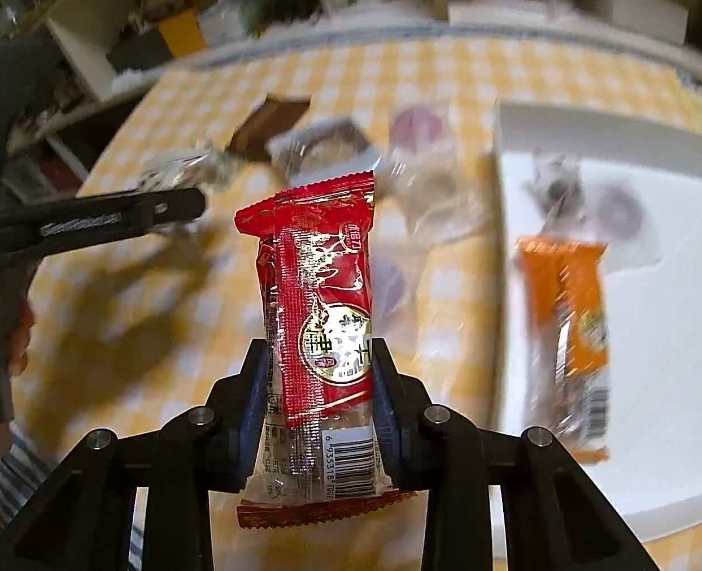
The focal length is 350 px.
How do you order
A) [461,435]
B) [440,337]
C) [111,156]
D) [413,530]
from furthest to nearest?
[111,156]
[440,337]
[413,530]
[461,435]

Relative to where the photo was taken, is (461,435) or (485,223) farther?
(485,223)

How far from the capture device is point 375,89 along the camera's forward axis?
292 mm

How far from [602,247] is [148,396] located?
0.305 m

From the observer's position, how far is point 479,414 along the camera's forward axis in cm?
17.0

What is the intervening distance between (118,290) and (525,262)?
0.989 ft

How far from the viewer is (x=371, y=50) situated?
1.054 ft

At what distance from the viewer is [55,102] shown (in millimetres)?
627

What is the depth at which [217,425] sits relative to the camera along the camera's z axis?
72 mm

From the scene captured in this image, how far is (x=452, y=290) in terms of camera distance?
0.662 feet

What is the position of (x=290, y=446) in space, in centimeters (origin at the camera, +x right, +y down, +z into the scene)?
(-1.7, 4.8, 9.4)

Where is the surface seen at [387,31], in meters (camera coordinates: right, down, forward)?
(0.052, -0.304, 0.340)

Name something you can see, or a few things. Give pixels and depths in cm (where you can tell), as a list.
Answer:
- white box [662,226]
- orange packet [568,318]: 15.5 cm
- long red snack packet [323,294]: 10.7 cm

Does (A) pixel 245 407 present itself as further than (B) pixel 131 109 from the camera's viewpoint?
No

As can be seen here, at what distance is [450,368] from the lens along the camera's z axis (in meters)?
0.183

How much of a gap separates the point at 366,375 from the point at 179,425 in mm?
54

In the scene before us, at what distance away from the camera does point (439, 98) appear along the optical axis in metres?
0.270

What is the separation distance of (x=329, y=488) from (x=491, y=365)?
123 millimetres
